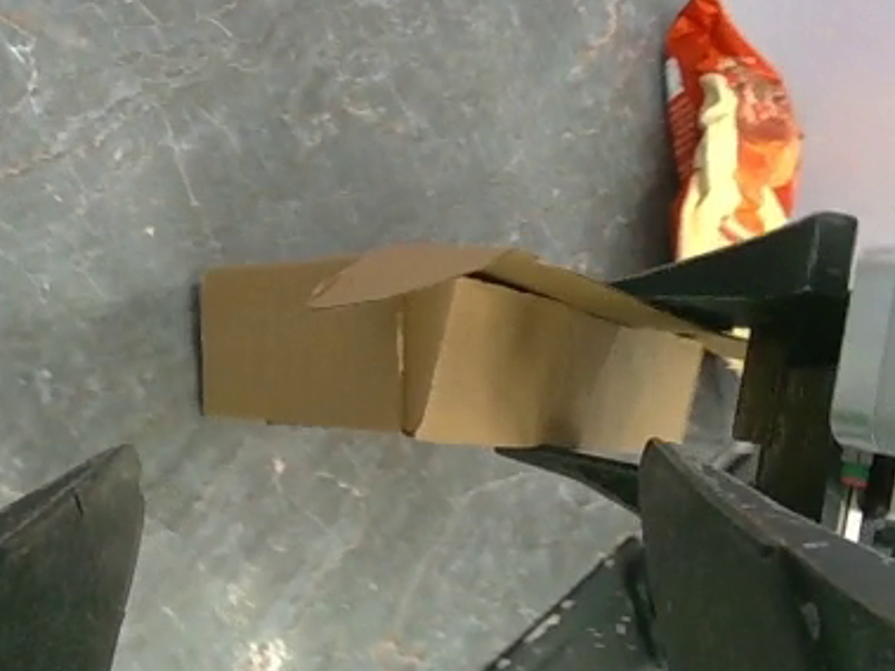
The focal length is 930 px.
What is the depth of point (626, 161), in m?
0.593
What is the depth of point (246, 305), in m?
0.302
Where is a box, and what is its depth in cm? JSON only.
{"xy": [447, 343], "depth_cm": 25.7}
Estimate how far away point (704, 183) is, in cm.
58.3
